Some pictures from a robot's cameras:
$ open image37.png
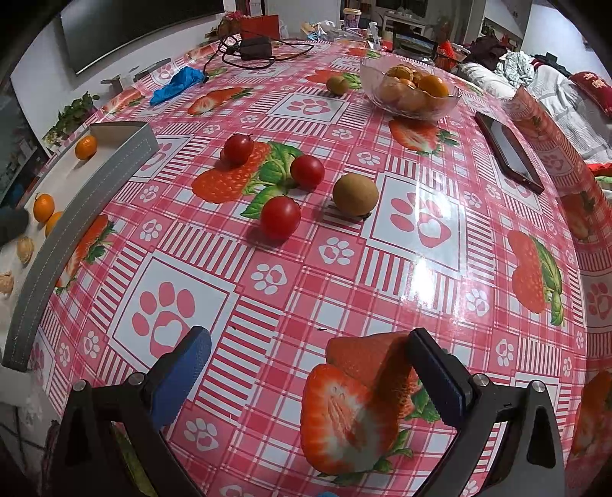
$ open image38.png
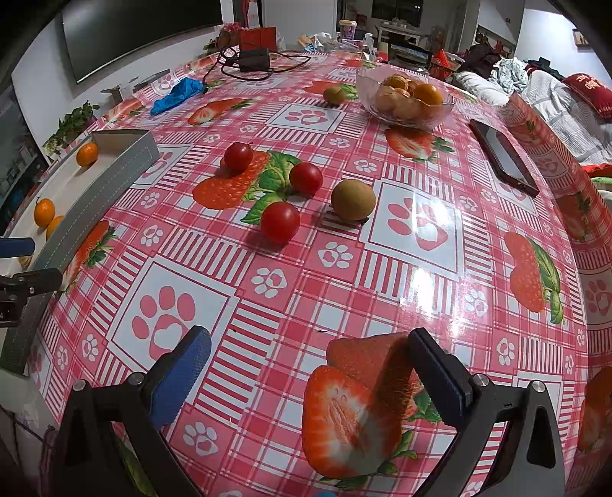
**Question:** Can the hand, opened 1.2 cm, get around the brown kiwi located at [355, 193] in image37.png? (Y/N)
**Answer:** N

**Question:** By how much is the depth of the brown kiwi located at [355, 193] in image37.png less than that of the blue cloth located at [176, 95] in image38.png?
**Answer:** 15.5 cm

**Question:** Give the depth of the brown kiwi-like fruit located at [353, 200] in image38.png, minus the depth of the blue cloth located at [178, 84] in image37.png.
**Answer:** -13.3 cm

